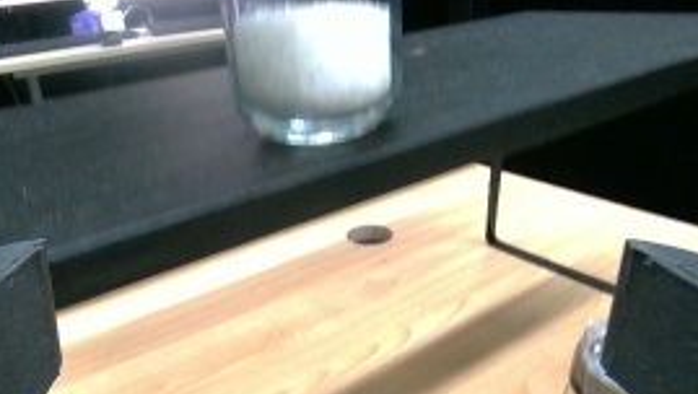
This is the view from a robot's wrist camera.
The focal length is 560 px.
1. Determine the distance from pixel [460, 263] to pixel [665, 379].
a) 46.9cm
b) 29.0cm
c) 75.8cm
a
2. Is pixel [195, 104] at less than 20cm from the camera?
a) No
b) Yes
a
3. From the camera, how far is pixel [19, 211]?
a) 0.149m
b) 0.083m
a
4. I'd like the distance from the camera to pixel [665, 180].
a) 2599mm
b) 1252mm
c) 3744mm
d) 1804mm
b
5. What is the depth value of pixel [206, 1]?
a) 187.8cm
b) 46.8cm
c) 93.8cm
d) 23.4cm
a
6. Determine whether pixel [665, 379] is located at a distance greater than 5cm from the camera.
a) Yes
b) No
a
